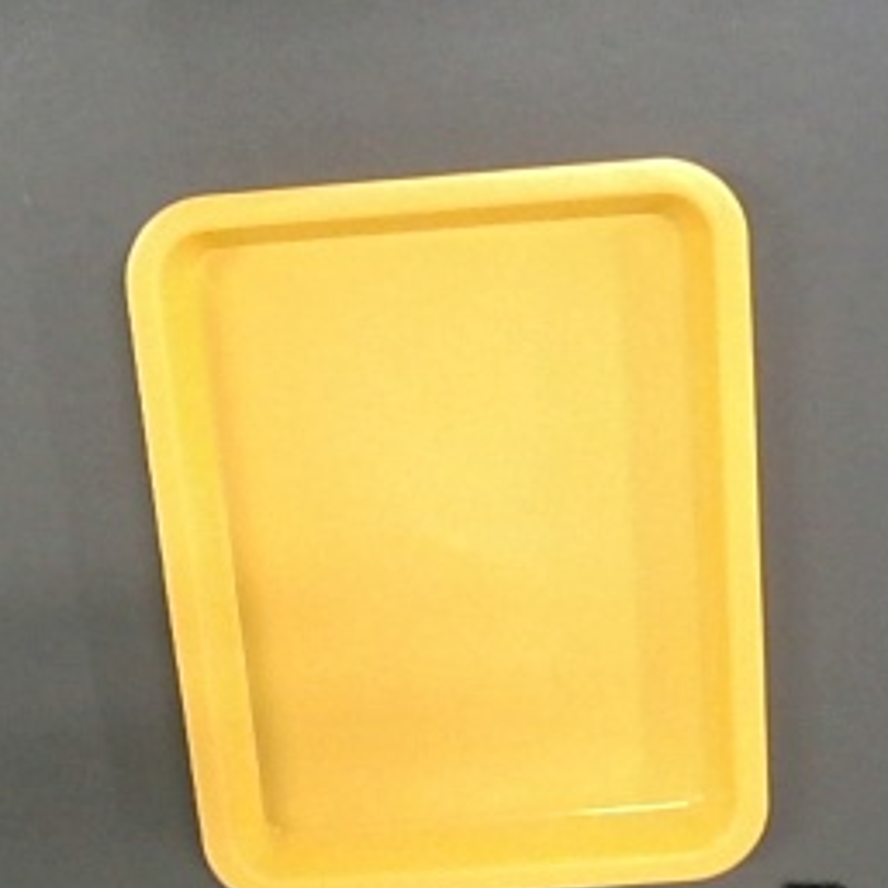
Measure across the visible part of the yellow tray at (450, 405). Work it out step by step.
Physical span ≈ 26.5 cm
Edges: (163, 558), (755, 512)
Apparent span = √((755 - 163)² + (558 - 512)²) = 594 px
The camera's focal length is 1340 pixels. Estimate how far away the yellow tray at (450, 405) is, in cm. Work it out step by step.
Depth = focal length · physical span / apparent span = 1340 · 26.5 / 594 = 59.8 cm
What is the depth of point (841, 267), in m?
0.60
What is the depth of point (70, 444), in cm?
62.0
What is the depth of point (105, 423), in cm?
61.7
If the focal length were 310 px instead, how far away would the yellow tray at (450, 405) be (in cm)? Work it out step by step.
Depth = focal length · physical span / apparent span = 310 · 26.5 / 594 = 13.8 cm
